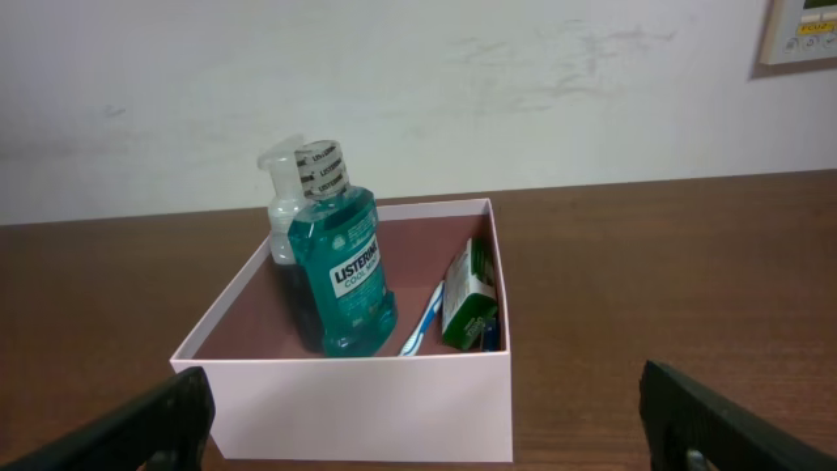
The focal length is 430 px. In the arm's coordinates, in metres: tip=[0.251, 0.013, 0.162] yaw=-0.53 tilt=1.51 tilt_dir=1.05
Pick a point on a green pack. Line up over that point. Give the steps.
Green pack: pixel (468, 305)
Spot straight below the gripper: below the image
Offset right in the image: about 0.025 m
Offset up in the image: about 0.191 m
Image right, in the arm's axes = (cos(yaw), sin(yaw)) = (cos(-0.53), sin(-0.53)) = (0.863, -0.506)
Image up, in the arm's axes = (-sin(yaw), cos(yaw)) = (0.506, 0.863)
Move = offset right * image right + offset up * image up = 0.025 * (0.863, -0.506) + 0.191 * (0.506, 0.863) = (0.118, 0.152) m
Target = tip + move = (0.251, 0.013) + (0.118, 0.152) = (0.369, 0.165) m
Distance to move = sqrt(0.118^2 + 0.152^2) = 0.192 m
Lined up before moving (within 0.02 m)? 0.192 >= 0.02, so no
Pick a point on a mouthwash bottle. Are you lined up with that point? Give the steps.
Mouthwash bottle: pixel (332, 237)
Spot straight below the gripper: below the image
Offset right in the image: about -0.064 m
Offset up in the image: about 0.186 m
Image right, in the arm's axes = (cos(yaw), sin(yaw)) = (cos(-0.53), sin(-0.53)) = (0.863, -0.506)
Image up, in the arm's axes = (-sin(yaw), cos(yaw)) = (0.506, 0.863)
Move = offset right * image right + offset up * image up = -0.064 * (0.863, -0.506) + 0.186 * (0.506, 0.863) = (0.039, 0.193) m
Target = tip + move = (0.251, 0.013) + (0.039, 0.193) = (0.290, 0.206) m
Distance to move = sqrt(0.039^2 + 0.193^2) = 0.197 m
Lined up (within 0.02 m)? 0.197 >= 0.02, so no
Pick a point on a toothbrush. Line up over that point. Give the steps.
Toothbrush: pixel (423, 325)
Spot straight below the gripper: below the image
Offset right in the image: about -0.014 m
Offset up in the image: about 0.224 m
Image right, in the arm's axes = (cos(yaw), sin(yaw)) = (cos(-0.53), sin(-0.53)) = (0.863, -0.506)
Image up, in the arm's axes = (-sin(yaw), cos(yaw)) = (0.506, 0.863)
Move = offset right * image right + offset up * image up = -0.014 * (0.863, -0.506) + 0.224 * (0.506, 0.863) = (0.101, 0.200) m
Target = tip + move = (0.251, 0.013) + (0.101, 0.200) = (0.352, 0.213) m
Distance to move = sqrt(0.101^2 + 0.200^2) = 0.224 m
Lined up before moving (within 0.02 m)? 0.224 >= 0.02, so no
